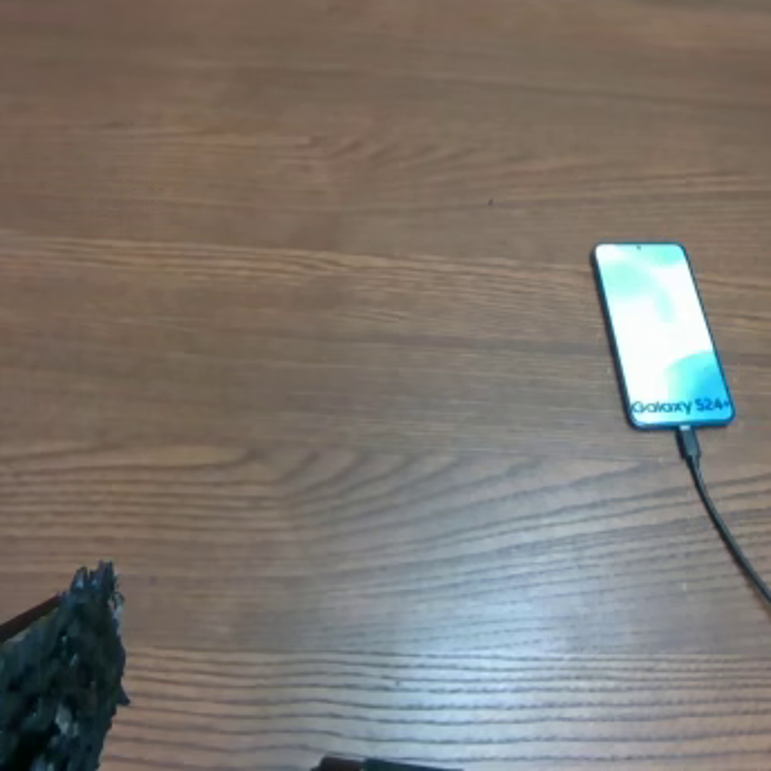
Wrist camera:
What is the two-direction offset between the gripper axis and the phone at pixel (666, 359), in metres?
Right 0.138 metres, then down 0.151 metres.
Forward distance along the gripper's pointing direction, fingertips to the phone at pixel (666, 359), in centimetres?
39.9 centimetres.
